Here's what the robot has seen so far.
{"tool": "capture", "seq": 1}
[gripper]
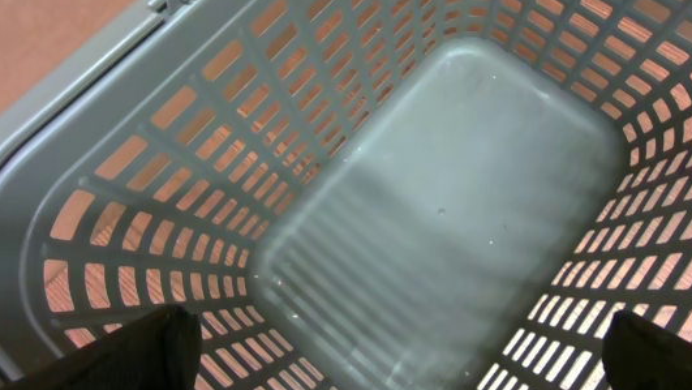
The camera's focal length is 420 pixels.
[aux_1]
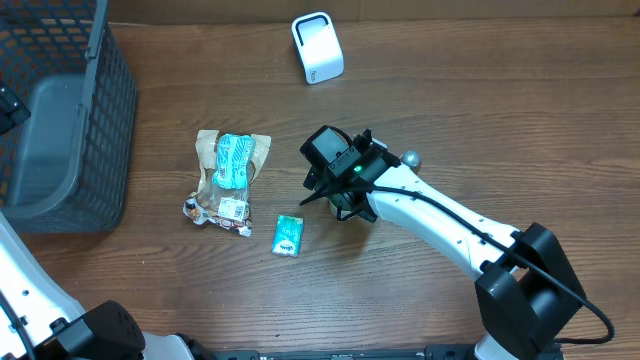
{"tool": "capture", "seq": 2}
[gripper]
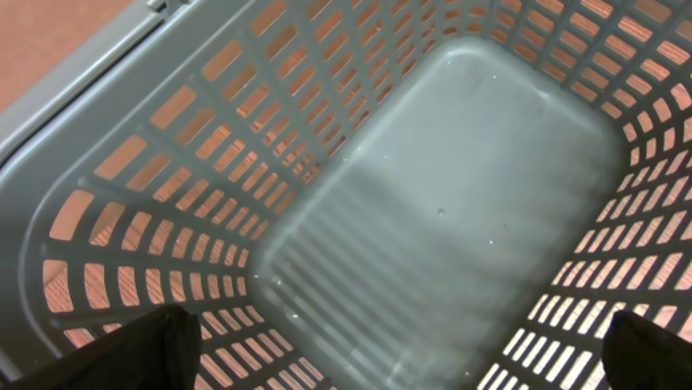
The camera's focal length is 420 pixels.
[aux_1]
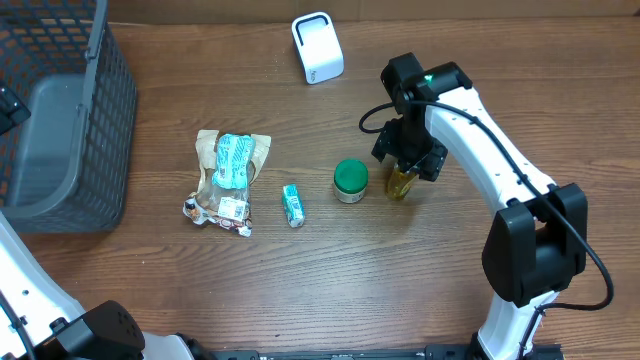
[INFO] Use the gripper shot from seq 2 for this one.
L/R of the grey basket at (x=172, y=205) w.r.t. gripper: left
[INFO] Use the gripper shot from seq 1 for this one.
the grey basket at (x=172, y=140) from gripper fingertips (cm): 16.7
